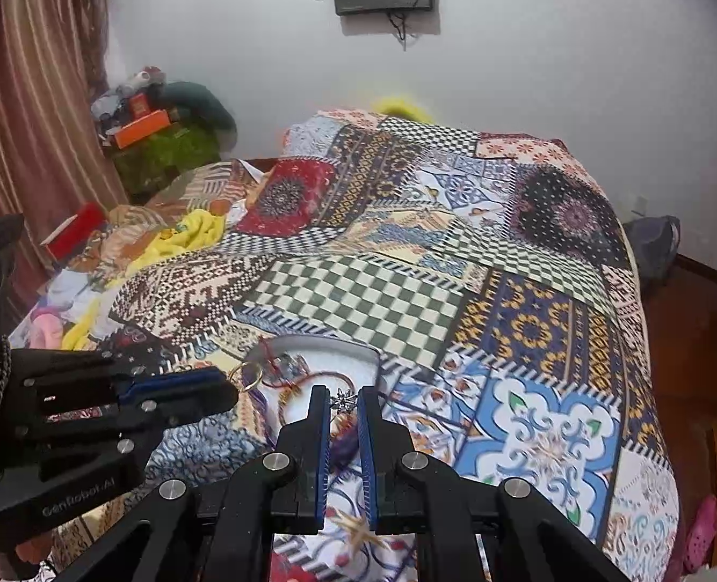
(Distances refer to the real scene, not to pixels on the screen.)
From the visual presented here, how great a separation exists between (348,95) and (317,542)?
1598 mm

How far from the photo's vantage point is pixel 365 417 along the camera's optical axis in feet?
0.326

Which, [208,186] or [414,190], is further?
[208,186]

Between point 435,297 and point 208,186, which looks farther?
point 208,186

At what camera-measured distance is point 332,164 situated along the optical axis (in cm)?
65.7

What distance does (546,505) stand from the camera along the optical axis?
0.185 ft

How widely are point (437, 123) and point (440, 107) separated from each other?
3.03 inches

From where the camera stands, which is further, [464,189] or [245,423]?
[464,189]

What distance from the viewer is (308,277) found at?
345mm

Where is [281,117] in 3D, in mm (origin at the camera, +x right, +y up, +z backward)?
(-378, 903, -1512)

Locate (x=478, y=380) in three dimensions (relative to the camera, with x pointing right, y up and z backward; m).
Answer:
(0.099, -0.071, -0.251)

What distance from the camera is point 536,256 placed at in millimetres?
416

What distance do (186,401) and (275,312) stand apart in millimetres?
187

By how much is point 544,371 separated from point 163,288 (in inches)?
16.82

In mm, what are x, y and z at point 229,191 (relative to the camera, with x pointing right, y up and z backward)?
(-430, 344, -1033)

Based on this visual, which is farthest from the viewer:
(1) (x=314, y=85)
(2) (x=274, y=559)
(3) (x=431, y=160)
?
(1) (x=314, y=85)

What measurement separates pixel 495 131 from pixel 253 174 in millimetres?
1027

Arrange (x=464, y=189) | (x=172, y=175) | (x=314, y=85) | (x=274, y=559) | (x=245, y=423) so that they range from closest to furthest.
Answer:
(x=274, y=559)
(x=245, y=423)
(x=464, y=189)
(x=172, y=175)
(x=314, y=85)

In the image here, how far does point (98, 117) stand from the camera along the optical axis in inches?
49.08

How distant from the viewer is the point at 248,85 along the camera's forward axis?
4.647 feet

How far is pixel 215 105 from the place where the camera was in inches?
55.87

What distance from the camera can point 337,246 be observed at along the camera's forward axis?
46.1 centimetres

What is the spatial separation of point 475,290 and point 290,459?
0.285 metres
